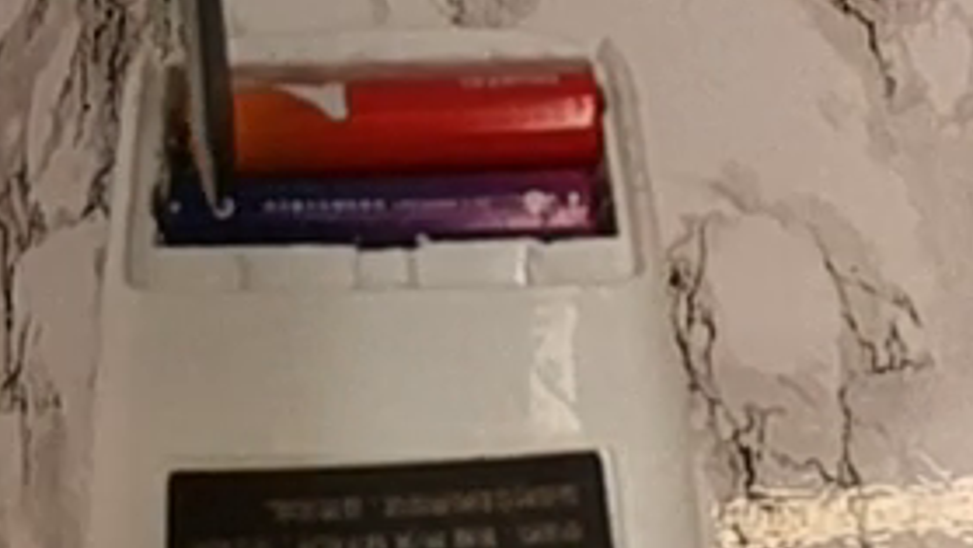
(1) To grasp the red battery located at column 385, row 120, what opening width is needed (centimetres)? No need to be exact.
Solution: Something like 1 centimetre.
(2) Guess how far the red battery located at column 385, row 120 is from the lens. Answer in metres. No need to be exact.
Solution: 0.12 metres.
